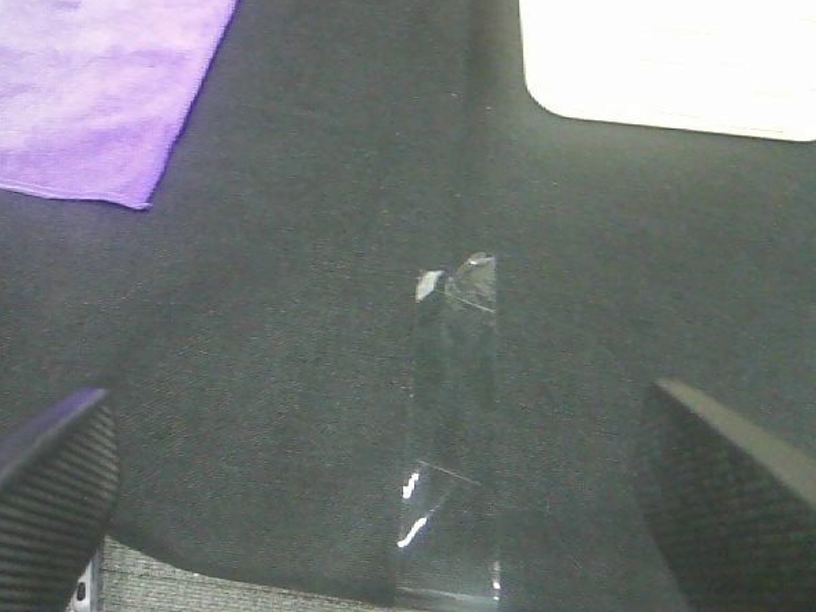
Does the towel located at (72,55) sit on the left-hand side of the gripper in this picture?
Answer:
yep
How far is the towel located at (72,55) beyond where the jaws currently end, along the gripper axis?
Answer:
Roughly 39.3 cm.
